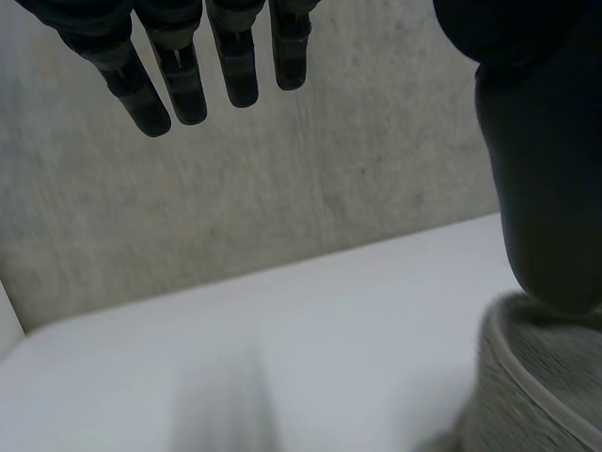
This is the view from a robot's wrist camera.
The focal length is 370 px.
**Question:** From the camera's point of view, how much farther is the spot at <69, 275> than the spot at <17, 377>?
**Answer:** 5.3 in

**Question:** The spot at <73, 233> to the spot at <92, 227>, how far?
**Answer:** 1.3 in

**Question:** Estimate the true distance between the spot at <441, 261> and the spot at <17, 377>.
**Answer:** 26.1 in

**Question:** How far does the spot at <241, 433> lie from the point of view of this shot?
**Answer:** 13.7 in

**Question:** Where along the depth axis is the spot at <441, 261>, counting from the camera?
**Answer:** 24.6 in

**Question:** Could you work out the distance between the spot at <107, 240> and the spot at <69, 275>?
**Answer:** 3.6 in

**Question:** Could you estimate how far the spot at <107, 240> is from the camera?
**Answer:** 25.4 in

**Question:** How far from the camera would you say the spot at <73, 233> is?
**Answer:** 24.8 in

